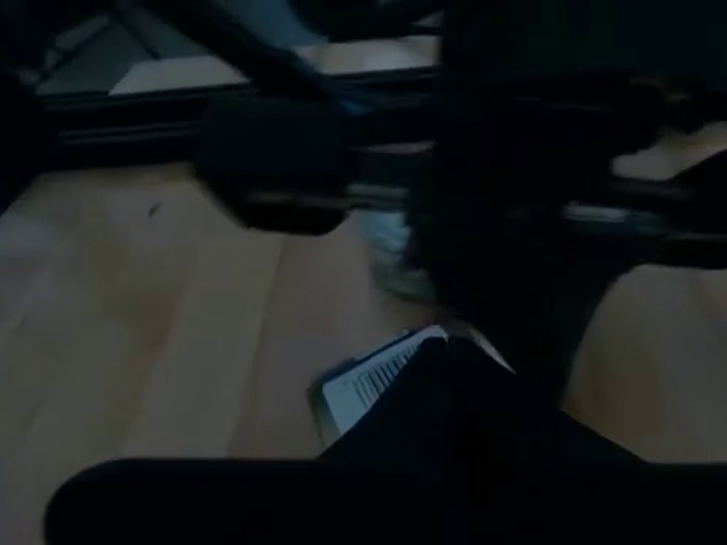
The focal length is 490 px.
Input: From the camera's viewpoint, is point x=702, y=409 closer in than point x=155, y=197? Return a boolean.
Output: true
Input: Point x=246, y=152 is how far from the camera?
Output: 12 cm
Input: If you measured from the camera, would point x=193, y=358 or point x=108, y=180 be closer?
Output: point x=193, y=358
